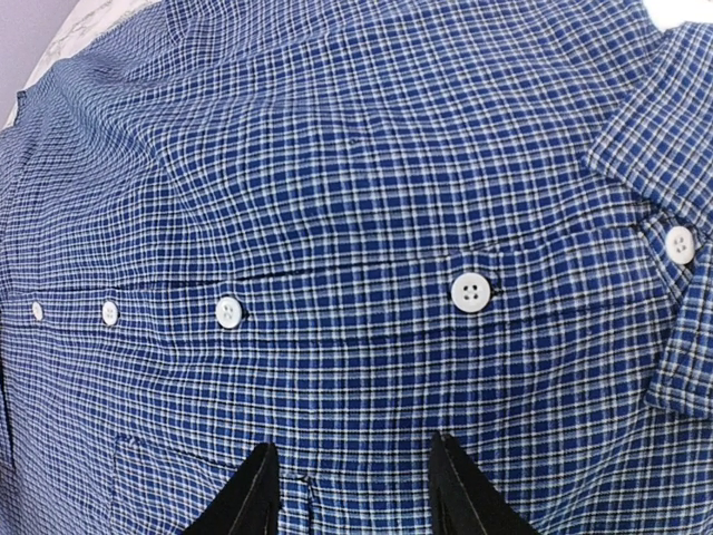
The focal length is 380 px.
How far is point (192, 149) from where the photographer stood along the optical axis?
0.484 feet

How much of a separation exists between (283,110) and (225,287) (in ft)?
0.25

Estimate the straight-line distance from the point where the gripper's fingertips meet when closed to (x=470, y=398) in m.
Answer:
0.04

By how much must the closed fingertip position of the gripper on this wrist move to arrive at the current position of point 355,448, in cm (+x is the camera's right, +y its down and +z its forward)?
(0.2, 1.1, 2.8)

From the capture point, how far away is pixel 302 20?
176 mm

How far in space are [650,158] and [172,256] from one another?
0.643 ft

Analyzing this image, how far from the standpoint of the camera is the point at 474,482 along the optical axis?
66 millimetres

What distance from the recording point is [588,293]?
103 millimetres

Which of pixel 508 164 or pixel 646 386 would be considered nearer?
pixel 646 386

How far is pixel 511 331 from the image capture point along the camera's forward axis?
11.3cm

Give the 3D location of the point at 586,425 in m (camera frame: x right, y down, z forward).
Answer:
(0.074, 0.050, 0.096)

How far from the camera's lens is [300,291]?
0.14 m

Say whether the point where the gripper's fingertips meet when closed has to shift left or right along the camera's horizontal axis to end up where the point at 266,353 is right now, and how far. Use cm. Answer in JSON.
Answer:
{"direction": "left", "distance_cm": 3.2}

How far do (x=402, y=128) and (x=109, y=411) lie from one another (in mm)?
193

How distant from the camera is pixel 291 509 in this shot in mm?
120

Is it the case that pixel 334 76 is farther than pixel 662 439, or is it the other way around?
pixel 334 76

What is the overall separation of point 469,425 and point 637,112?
126 mm

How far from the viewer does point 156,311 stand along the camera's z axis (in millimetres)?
159

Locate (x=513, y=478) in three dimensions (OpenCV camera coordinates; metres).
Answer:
(0.052, 0.068, 0.101)

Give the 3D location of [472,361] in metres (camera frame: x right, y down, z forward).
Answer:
(0.040, 0.031, 0.116)

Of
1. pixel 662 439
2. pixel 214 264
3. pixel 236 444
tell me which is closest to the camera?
pixel 662 439

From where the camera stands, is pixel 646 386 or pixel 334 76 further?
pixel 334 76

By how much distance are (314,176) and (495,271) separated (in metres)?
0.07

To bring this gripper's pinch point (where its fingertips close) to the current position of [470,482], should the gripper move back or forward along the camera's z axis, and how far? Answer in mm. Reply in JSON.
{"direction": "back", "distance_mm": 28}

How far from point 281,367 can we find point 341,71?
0.13 metres

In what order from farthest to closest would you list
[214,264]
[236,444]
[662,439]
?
[214,264] > [236,444] > [662,439]

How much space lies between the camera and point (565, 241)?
111mm
